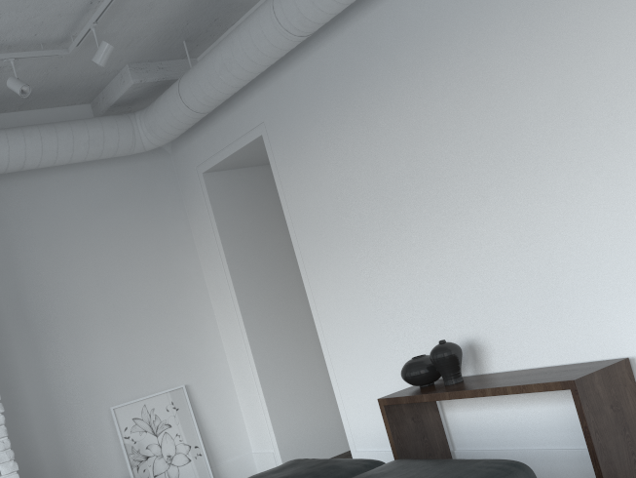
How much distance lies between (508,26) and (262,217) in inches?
126

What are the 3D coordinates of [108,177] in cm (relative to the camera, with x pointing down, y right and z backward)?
(-49, -165, -675)

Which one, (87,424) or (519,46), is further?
(87,424)

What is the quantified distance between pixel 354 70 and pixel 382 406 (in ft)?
6.35

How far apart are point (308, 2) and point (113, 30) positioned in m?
1.47

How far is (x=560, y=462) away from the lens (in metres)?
4.39

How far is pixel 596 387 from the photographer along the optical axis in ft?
12.4

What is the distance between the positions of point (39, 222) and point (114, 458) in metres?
1.85

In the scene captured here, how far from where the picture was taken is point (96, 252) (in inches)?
258

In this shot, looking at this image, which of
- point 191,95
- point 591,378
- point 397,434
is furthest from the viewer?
point 191,95

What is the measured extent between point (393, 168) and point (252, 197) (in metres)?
2.21

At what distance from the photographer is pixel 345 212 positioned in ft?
17.8

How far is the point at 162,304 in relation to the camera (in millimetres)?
6764

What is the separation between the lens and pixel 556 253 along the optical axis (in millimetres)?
4206

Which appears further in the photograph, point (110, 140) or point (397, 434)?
point (110, 140)

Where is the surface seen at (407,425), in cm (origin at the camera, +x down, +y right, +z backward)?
(105, 50, -484)

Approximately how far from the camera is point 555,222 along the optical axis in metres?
4.18

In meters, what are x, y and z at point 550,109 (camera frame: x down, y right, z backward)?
(-0.59, 1.06, -4.09)

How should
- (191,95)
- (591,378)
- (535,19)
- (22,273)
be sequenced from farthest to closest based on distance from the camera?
(22,273)
(191,95)
(535,19)
(591,378)

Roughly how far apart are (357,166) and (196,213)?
210cm

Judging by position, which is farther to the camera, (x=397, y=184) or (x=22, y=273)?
(x=22, y=273)

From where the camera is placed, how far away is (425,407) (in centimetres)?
493

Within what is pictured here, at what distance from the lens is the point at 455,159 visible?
15.1 feet
